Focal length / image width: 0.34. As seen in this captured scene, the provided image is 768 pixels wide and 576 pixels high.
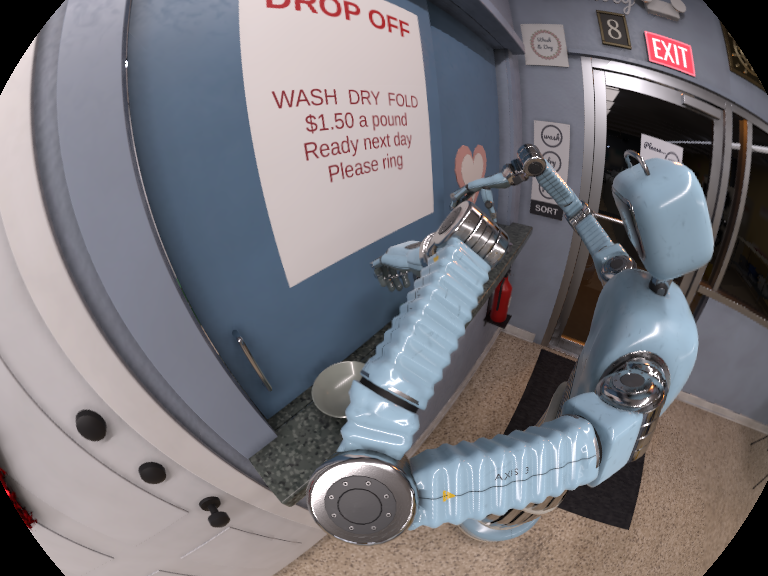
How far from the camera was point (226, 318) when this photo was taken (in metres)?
0.37

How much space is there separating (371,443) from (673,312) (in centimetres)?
42.6

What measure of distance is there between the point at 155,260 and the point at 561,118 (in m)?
1.82

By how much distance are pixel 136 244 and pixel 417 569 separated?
1.57 meters

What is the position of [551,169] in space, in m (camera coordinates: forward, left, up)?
(0.522, -0.432, 0.306)

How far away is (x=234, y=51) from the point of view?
8.74 inches

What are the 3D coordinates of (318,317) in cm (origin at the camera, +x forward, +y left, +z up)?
(53.4, 13.9, -6.2)

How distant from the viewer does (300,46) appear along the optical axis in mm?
290

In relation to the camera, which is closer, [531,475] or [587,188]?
[531,475]

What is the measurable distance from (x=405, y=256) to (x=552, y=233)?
1.54 metres

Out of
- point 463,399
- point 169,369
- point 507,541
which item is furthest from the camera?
point 463,399

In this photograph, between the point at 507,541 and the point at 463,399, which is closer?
the point at 507,541

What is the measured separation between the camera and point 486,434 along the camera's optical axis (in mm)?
1337

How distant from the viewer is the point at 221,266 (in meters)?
0.34

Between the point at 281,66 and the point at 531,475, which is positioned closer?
the point at 531,475

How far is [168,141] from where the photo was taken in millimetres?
219

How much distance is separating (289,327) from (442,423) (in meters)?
1.37

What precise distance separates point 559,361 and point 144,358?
7.577ft

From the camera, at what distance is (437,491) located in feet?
0.53

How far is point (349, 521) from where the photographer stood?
14.5cm

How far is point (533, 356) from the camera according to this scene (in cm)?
178.8

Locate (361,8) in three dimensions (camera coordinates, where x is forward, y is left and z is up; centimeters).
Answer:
(32.0, 4.8, 60.0)

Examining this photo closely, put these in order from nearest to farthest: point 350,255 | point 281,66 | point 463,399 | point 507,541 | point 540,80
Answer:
point 281,66
point 350,255
point 507,541
point 540,80
point 463,399
